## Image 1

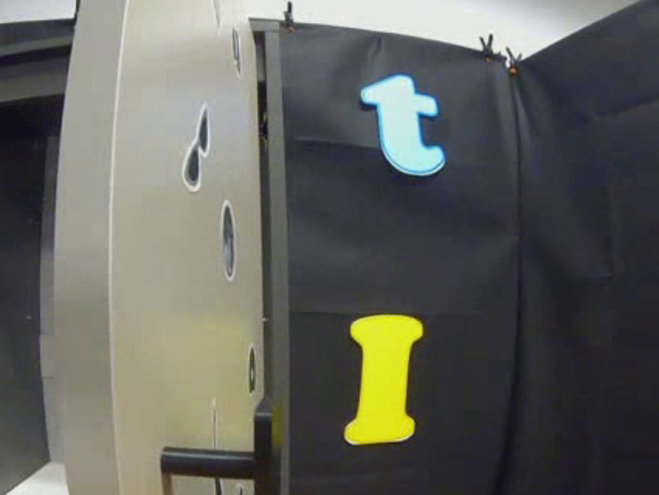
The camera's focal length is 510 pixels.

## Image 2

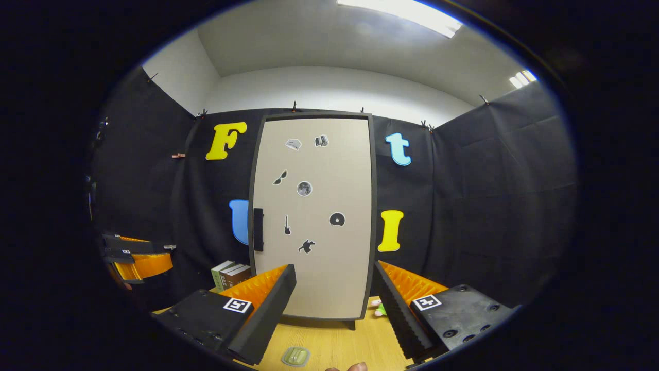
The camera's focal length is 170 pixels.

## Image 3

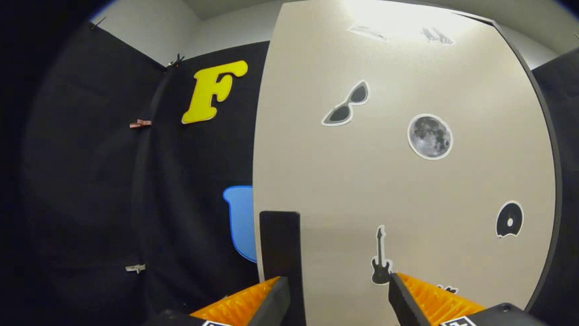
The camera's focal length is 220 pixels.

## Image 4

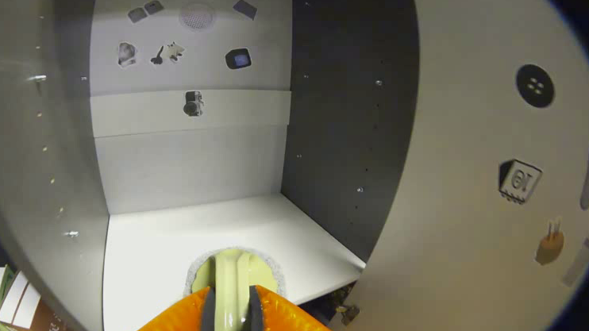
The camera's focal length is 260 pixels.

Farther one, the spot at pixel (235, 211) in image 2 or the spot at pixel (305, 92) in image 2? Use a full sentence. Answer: Of the spot at pixel (235, 211) in image 2 and the spot at pixel (305, 92) in image 2, the more distant from the viewpoint is the spot at pixel (305, 92) in image 2.
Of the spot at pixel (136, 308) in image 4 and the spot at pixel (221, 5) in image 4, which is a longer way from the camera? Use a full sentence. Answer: Between the spot at pixel (221, 5) in image 4 and the spot at pixel (136, 308) in image 4, the one that lies farther from the camera is the spot at pixel (221, 5) in image 4.
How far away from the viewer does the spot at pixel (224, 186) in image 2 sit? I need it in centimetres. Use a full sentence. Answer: The spot at pixel (224, 186) in image 2 is at a depth of 79.7 centimetres.
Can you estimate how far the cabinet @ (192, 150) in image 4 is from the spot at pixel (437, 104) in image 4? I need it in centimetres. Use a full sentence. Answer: The direct distance between the spot at pixel (437, 104) in image 4 and the cabinet @ (192, 150) in image 4 works out to 38.1 centimetres.
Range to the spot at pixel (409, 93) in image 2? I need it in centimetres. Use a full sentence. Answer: Seen from the camera, the spot at pixel (409, 93) in image 2 lies at a depth of 133.8 centimetres.
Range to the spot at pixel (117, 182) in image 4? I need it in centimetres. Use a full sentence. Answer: Measured from the camera, the spot at pixel (117, 182) in image 4 is 35.1 centimetres away.
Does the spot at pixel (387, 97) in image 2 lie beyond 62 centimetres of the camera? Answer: Yes.
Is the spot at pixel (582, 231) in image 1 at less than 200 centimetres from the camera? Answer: Yes.
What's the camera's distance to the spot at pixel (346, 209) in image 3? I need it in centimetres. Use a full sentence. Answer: The range from the camera to the spot at pixel (346, 209) in image 3 is 16.8 centimetres.
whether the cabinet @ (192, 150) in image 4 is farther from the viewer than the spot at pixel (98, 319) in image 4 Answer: Yes.
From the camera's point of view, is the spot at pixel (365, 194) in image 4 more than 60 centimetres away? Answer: No.
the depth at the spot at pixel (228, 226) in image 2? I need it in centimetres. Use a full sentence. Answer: The depth of the spot at pixel (228, 226) in image 2 is 77.0 centimetres.
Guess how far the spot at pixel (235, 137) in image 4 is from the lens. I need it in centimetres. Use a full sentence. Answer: From where the picture was taken, the spot at pixel (235, 137) in image 4 is about 45.2 centimetres away.
